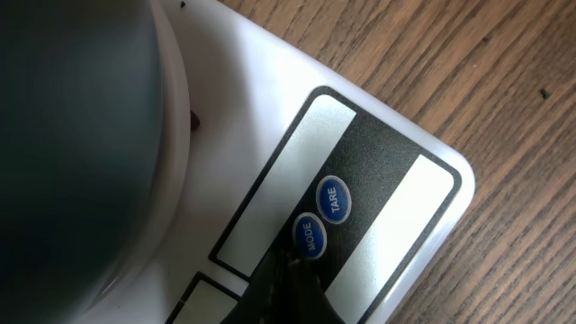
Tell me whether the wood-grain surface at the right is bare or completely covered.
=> It is mostly bare, with just a tiny dark speck on it.
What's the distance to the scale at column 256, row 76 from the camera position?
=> Approximately 9.4 cm.
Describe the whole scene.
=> A white device with a dark control panel and two round buttons sits on a brown wood-grain surface. A large, dark, rounded object with a pale rim covers the left side of the view. Part of something dark, probably the gripper, shows at the bottom edge.
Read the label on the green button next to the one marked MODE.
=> The button next to MODE is blue rather than green, and it is labelled TARE.
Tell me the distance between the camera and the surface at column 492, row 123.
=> Approximately 10.4 cm.
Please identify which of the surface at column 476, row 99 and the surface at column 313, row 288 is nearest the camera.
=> The surface at column 313, row 288.
